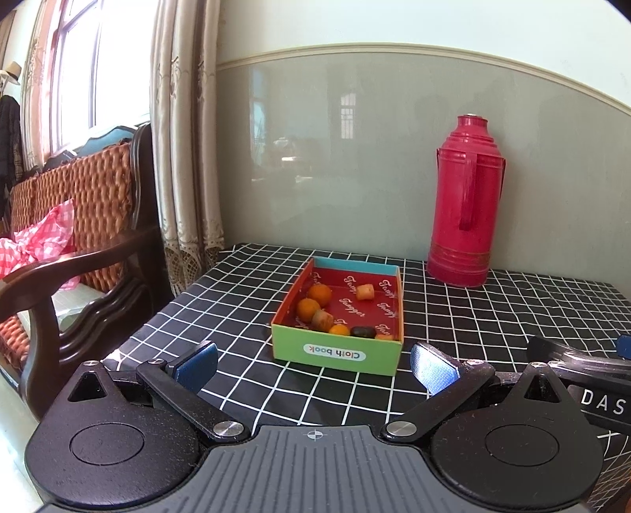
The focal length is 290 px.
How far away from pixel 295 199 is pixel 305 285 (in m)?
0.331

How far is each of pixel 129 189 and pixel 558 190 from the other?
3.910 feet

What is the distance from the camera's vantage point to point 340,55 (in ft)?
1.917

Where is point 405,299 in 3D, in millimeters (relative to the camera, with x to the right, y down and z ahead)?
(169, 50, 530)

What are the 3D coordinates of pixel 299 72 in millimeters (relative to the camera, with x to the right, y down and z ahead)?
(-39, -513, 628)

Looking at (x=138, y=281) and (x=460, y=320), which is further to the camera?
(x=138, y=281)

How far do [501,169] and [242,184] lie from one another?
0.656m

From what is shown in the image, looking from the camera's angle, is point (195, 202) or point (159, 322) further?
point (195, 202)

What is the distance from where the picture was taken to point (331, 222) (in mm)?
757

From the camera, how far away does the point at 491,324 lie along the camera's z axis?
1.450 ft

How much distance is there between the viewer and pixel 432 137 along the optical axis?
604mm

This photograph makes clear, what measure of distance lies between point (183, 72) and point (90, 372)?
0.763 meters

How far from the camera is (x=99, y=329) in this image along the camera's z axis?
614mm

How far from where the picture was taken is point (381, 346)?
1.085 feet

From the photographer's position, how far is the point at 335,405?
30.8 cm

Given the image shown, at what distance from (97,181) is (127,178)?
18.3cm

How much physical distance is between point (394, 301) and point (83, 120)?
1626 mm

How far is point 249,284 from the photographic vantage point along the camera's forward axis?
1.914ft

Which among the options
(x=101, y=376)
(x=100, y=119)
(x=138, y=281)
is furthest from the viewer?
(x=100, y=119)

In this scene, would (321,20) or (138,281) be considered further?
(138,281)

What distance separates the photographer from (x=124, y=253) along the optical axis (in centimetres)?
65.5

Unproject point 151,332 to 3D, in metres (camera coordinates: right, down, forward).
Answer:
(-0.264, 0.098, 0.418)

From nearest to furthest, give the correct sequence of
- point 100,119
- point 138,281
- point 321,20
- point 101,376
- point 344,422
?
point 101,376
point 344,422
point 321,20
point 138,281
point 100,119
